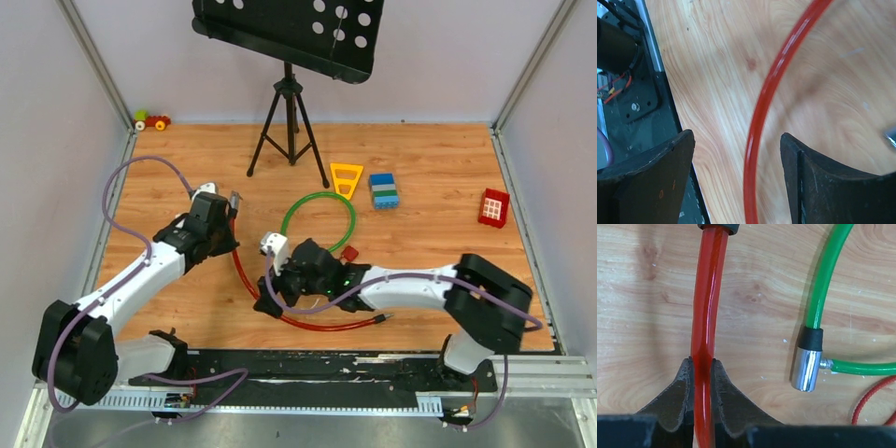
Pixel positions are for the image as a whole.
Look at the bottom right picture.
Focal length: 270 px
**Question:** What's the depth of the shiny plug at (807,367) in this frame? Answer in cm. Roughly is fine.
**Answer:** about 25 centimetres

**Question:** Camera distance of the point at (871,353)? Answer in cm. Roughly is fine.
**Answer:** about 30 centimetres

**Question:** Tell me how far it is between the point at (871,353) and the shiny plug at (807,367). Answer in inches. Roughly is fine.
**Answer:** about 4 inches

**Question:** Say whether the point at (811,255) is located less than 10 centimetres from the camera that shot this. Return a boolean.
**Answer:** false

